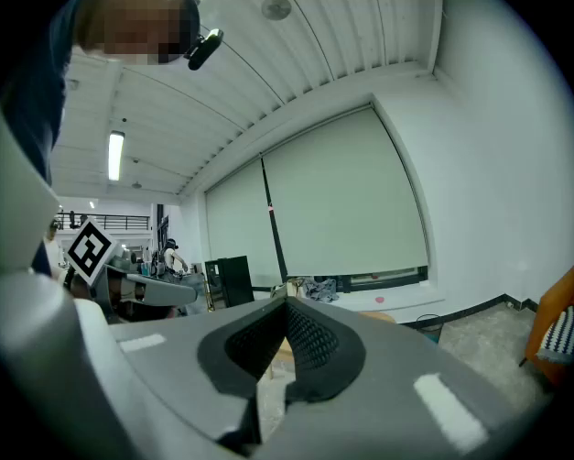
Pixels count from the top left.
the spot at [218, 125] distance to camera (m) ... 1.56
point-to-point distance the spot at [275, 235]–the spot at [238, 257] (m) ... 0.59
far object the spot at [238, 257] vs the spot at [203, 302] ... spot at [203, 302]
